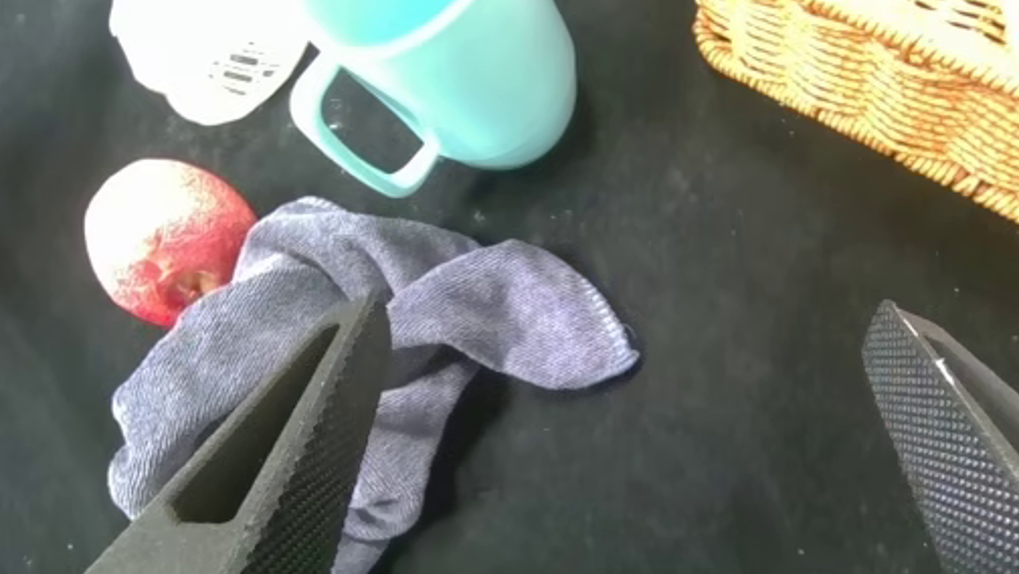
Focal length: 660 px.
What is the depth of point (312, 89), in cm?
21.6
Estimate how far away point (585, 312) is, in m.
0.254
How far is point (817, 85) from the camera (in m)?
0.233
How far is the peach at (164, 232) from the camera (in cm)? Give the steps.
Actual span: about 6.6 cm
Opposite edges: (101, 282), (227, 184)
Span in pixels = sqrt((227 - 101)^2 + (282 - 184)^2) = 160 px
Depth = focal length * actual span / span in pixels = 660 * 6.6 / 160 = 27.2 cm
